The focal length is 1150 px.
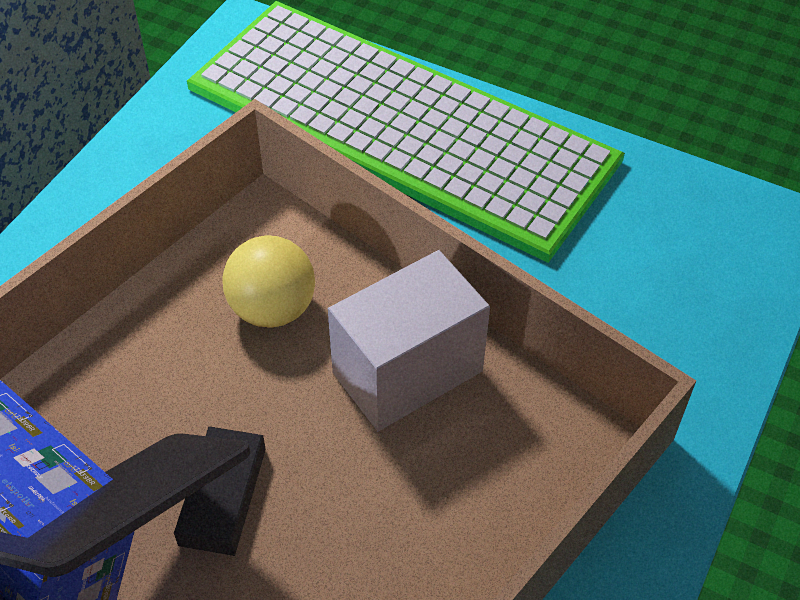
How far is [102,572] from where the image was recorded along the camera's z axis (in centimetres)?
68.0

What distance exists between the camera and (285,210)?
921 millimetres

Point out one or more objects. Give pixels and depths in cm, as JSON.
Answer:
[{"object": "box", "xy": [408, 339], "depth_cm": 74.8}, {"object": "keyboard", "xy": [416, 127], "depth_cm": 95.8}]

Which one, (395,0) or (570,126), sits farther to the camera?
(395,0)

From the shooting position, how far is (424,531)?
0.752 m

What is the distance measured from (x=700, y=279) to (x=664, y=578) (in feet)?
0.825

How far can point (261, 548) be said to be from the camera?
744mm

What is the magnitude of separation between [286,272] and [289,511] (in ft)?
0.544

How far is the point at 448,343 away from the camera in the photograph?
2.517 ft

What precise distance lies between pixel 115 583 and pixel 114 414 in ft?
0.467

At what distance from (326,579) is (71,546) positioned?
0.607 feet

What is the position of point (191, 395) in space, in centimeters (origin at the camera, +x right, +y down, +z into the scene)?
(-14.8, 6.8, 81.5)

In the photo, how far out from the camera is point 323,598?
72.4 cm

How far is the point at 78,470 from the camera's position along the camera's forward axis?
68.1 cm

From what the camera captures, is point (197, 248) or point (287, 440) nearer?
point (287, 440)

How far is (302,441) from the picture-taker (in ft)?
2.600

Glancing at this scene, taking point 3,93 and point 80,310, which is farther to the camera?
point 3,93

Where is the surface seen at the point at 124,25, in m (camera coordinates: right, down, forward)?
(-0.286, -0.285, 1.193)
